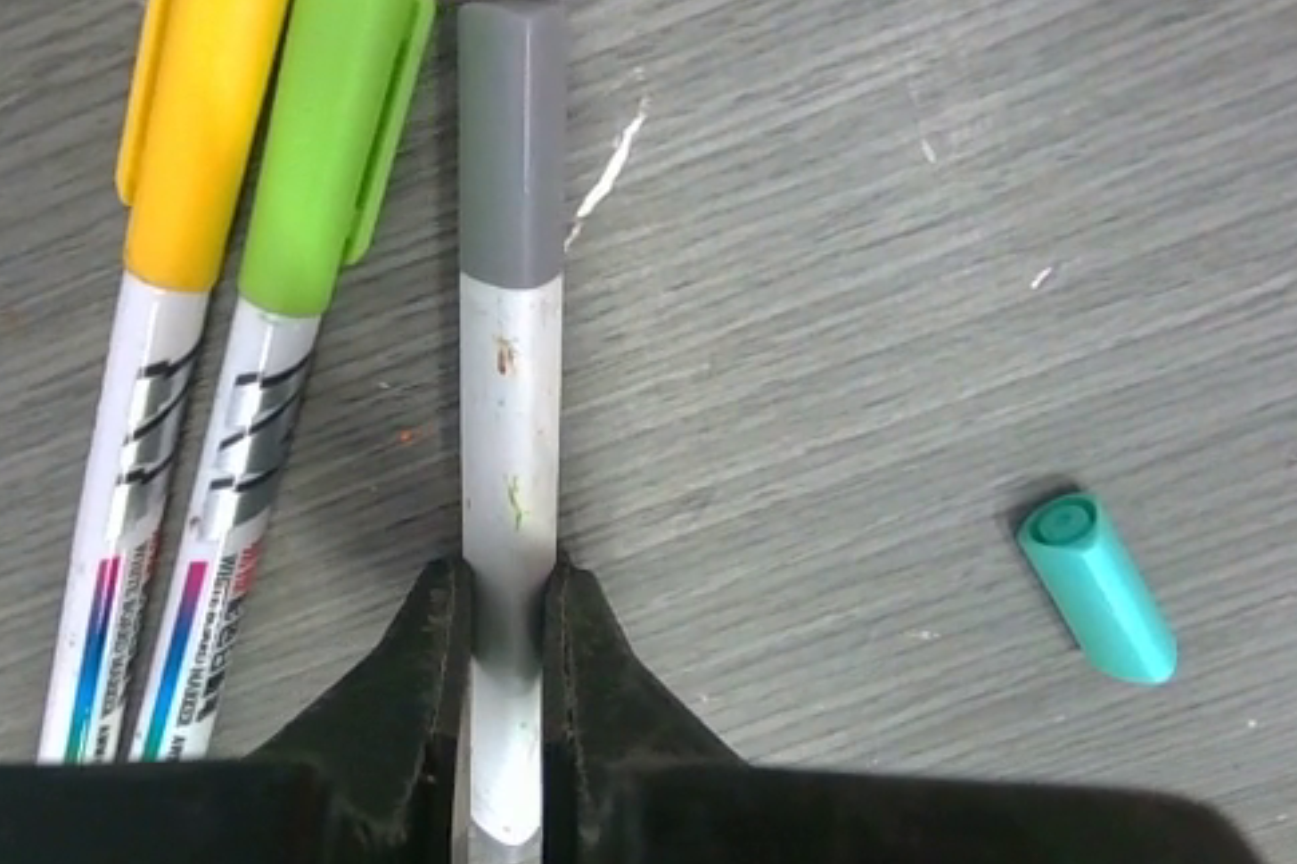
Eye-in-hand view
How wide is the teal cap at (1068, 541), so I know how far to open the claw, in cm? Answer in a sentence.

The width of the teal cap at (1068, 541) is 1.2 centimetres.

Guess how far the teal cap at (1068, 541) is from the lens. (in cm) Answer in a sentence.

The depth of the teal cap at (1068, 541) is 14.6 centimetres.

